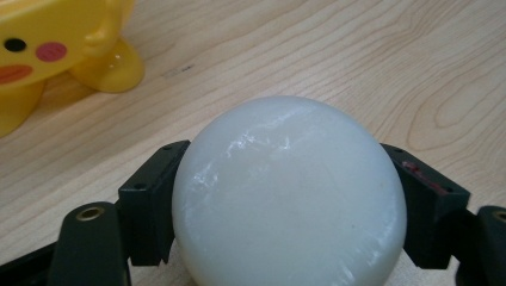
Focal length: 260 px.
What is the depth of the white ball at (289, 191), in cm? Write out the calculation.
Real size ≈ 6.2 cm
Edges: (174, 191), (401, 191)
Apparent size = 401 - 174 = 227 px
Distance from the camera = focal length × real size / apparent size = 260 × 6.2 / 227 = 7.1 cm
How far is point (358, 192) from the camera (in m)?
0.066
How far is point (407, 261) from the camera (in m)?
0.097
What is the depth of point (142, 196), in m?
0.065
